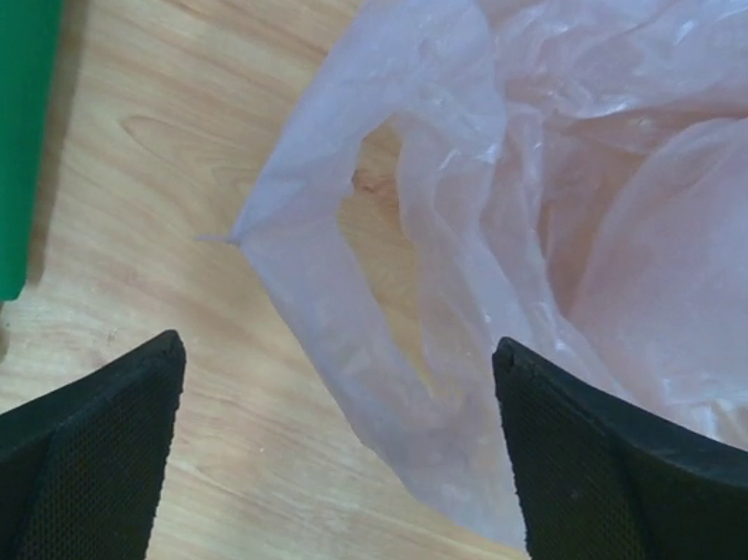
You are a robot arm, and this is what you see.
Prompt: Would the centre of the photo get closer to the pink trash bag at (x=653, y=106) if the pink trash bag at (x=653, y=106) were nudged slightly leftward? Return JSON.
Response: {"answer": "yes"}

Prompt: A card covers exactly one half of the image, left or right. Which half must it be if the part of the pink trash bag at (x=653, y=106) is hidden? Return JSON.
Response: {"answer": "right"}

